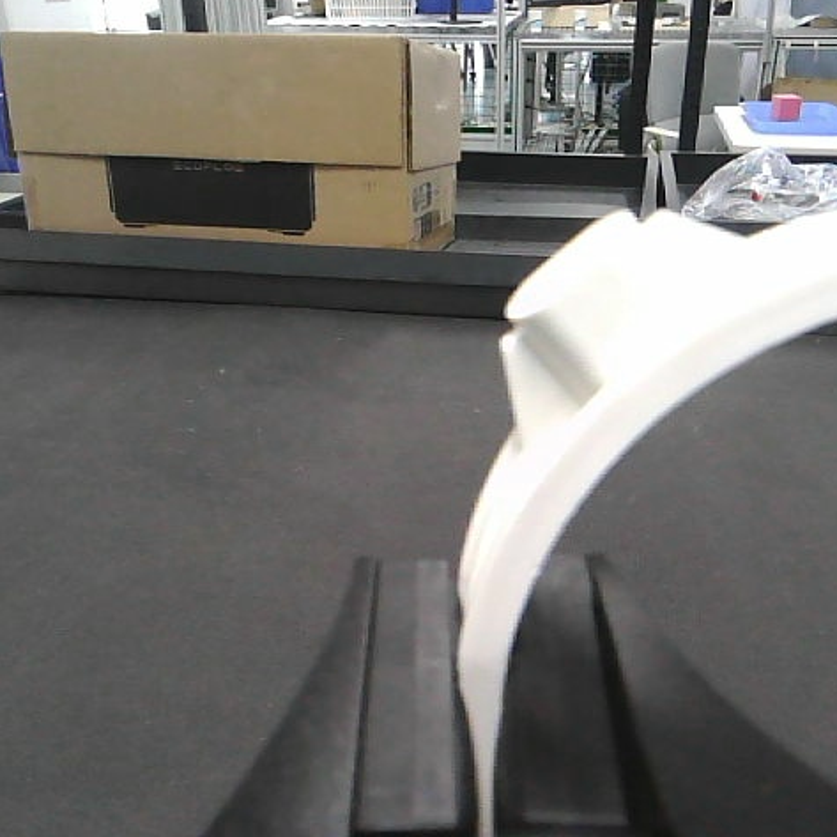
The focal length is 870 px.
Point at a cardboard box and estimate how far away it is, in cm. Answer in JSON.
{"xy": [296, 138], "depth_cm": 93.8}
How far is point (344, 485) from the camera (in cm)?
67.2
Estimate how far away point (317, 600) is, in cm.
55.6
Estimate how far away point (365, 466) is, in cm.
69.8
